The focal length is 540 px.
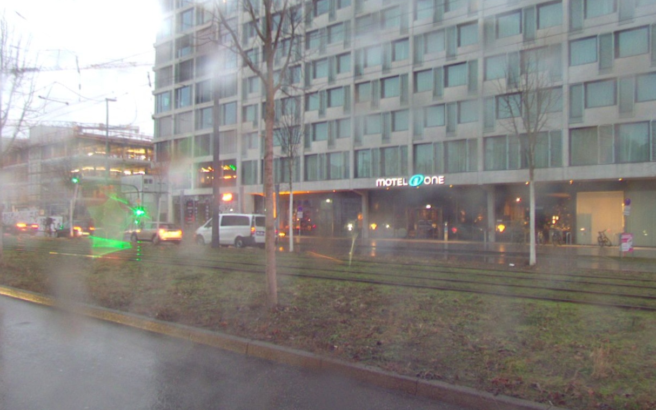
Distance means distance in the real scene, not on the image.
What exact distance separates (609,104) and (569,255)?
10595 mm

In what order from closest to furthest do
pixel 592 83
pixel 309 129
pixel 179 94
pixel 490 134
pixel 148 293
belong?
pixel 148 293 → pixel 309 129 → pixel 592 83 → pixel 490 134 → pixel 179 94

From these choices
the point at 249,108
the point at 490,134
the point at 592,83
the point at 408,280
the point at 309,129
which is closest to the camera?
the point at 408,280

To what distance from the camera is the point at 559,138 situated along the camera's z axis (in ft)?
117

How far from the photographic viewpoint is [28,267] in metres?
14.8

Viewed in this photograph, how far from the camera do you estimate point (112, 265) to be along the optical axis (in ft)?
50.5

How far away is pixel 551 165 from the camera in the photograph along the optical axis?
36.2 m

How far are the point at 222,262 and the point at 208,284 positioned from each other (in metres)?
5.46

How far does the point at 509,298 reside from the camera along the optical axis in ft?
28.6

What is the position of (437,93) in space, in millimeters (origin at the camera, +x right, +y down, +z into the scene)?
(8336, -8252, 41484)

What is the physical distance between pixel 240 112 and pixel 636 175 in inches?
1438

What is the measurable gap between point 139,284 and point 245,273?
256 centimetres

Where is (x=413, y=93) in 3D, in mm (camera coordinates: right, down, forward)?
(6729, -8590, 42928)

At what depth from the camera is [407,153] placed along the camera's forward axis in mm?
42775

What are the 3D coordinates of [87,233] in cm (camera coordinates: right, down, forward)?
(-1780, 206, 3930)

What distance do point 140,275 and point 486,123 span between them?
31.3 meters

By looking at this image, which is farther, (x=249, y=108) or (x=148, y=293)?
(x=249, y=108)

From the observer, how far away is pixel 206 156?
2451 inches

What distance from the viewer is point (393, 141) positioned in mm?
43768

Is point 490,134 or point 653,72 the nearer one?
point 653,72

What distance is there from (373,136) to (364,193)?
16.7 feet

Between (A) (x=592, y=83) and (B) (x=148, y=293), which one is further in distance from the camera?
(A) (x=592, y=83)

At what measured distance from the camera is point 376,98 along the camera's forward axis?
44981 millimetres
